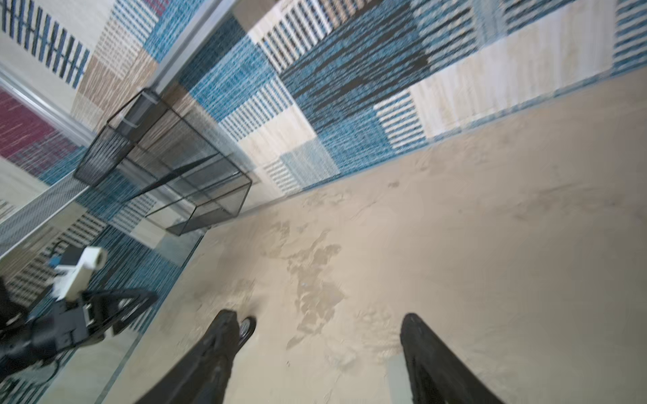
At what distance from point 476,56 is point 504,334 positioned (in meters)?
0.372

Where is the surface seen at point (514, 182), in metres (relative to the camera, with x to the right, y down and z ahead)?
(0.260, -0.021, 0.304)

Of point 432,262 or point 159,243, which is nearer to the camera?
point 432,262

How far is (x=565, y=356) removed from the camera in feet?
0.620

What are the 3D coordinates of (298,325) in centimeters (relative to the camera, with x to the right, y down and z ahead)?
(-3.5, 18.8, 36.1)

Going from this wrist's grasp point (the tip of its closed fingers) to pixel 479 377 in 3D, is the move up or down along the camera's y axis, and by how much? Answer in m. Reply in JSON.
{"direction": "down", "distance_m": 0.104}

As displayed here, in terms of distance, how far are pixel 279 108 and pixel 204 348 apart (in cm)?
49.5

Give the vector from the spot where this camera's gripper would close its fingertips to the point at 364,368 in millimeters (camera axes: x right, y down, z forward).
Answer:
(54, 138, 175)

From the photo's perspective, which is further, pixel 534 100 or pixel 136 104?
pixel 136 104

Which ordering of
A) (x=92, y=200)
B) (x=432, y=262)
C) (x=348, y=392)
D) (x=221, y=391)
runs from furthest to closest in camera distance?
(x=92, y=200) > (x=432, y=262) > (x=348, y=392) > (x=221, y=391)

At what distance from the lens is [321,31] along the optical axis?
0.388m

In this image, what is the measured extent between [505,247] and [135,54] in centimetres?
73.4

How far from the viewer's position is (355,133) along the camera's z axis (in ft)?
1.649

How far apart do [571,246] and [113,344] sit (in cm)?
99.8

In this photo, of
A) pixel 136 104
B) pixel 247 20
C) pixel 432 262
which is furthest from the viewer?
pixel 136 104

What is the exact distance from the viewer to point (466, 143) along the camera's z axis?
392 millimetres

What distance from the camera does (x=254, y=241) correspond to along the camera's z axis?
1.983 ft

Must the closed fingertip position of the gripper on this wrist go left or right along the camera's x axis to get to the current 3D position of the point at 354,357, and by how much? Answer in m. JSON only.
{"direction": "right", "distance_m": 0.044}

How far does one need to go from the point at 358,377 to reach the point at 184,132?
0.623 meters

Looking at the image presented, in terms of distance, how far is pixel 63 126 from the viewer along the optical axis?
64.7 cm

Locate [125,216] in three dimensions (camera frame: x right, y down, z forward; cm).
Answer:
(-63.2, 5.2, 73.7)

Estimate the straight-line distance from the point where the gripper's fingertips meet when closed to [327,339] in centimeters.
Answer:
26.0

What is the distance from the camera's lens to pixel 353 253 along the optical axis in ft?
1.272

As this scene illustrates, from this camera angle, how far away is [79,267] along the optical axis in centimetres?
34.8

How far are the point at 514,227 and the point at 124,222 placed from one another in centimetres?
97.9

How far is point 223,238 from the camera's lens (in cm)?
74.0

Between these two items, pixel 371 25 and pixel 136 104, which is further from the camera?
pixel 136 104
